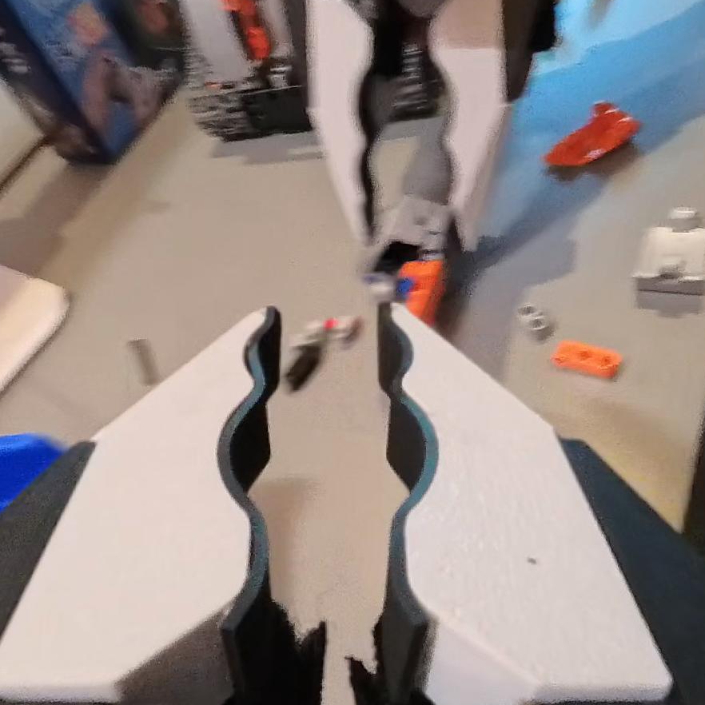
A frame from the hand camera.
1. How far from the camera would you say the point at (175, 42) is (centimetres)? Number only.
50.8
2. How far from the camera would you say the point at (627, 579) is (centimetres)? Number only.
7.3
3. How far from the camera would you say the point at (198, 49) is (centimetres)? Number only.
41.0
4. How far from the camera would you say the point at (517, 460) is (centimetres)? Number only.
9.1
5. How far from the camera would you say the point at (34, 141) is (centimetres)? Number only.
54.1
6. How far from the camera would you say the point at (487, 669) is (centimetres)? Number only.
6.4
